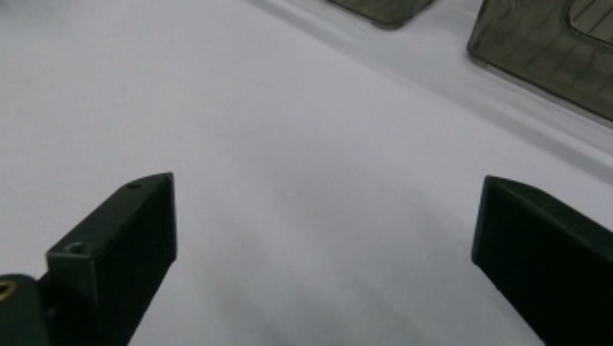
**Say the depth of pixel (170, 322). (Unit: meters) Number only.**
0.124

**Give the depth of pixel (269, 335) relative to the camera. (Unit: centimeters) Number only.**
12.2

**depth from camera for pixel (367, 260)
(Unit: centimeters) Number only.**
13.7

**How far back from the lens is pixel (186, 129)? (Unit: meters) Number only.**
0.176

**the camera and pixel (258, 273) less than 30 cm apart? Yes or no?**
Yes.

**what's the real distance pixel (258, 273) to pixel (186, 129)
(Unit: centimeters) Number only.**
7.7

